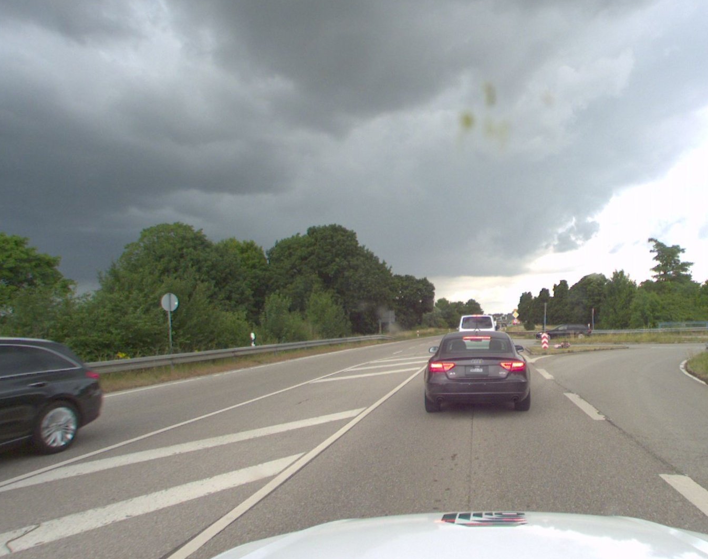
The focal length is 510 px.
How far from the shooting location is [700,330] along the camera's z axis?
39.7 metres

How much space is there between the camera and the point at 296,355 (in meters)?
26.3

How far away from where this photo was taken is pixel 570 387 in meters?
10.8

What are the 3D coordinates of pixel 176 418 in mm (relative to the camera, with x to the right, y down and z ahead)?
(-2875, 2342, 9399)

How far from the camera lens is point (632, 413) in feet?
24.0

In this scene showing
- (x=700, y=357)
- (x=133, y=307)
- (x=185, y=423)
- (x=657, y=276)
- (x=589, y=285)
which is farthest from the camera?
(x=589, y=285)

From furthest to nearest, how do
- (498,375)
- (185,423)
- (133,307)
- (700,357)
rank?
1. (133,307)
2. (700,357)
3. (185,423)
4. (498,375)

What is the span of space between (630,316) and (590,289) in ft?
73.3

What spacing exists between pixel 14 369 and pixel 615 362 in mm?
16682

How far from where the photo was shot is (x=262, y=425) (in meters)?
8.35

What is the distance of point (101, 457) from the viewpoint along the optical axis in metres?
6.89

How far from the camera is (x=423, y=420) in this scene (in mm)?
7941

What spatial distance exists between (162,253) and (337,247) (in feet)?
49.5

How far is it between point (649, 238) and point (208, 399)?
51.0m

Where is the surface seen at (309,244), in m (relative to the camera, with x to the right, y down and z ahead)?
(-4.11, -3.51, 55.95)

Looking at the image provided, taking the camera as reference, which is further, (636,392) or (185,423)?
(636,392)

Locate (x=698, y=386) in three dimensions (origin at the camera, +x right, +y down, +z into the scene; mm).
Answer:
(7777, 2380, 10053)

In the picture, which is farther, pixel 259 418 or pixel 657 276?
pixel 657 276

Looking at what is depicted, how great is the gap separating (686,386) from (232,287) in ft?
136

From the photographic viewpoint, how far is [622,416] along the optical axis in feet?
23.3

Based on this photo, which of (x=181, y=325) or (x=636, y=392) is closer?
(x=636, y=392)

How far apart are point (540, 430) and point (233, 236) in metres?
56.4

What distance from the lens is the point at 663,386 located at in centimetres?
1041
